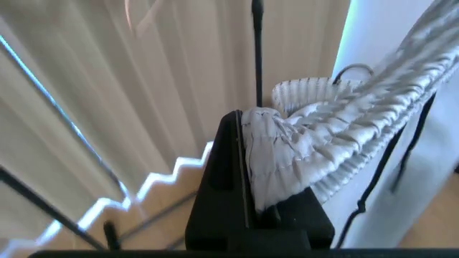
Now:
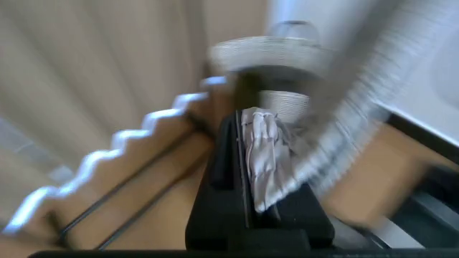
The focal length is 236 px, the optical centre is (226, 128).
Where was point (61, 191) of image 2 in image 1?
[117, 206]
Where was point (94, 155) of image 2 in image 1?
[150, 177]
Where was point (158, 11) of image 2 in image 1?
[226, 57]
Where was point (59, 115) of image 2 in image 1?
[130, 138]
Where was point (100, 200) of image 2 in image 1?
[148, 220]
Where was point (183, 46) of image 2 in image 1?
[244, 88]
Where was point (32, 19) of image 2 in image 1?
[128, 60]
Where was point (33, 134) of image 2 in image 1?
[108, 151]
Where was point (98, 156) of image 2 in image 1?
[153, 179]
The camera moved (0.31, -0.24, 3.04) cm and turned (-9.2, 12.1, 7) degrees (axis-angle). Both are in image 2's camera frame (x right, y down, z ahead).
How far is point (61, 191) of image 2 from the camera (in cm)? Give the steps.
Match in image 1: (117, 206)
Lens distortion: small
With the camera's turn undone = (117, 206) rotated by (9.2, -12.1, -7) degrees = (66, 189)
Disparity in x = 66 − 61 = 5 px, too small to triangulate
Depth ≈ 102.6 cm
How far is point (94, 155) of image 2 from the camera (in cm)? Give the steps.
Match in image 1: (150, 177)
Lens distortion: small
With the camera's turn undone = (150, 177) rotated by (9.2, -12.1, -7) degrees = (98, 154)
Disparity in x = 98 − 94 = 4 px, too small to triangulate
Depth ≈ 108.1 cm
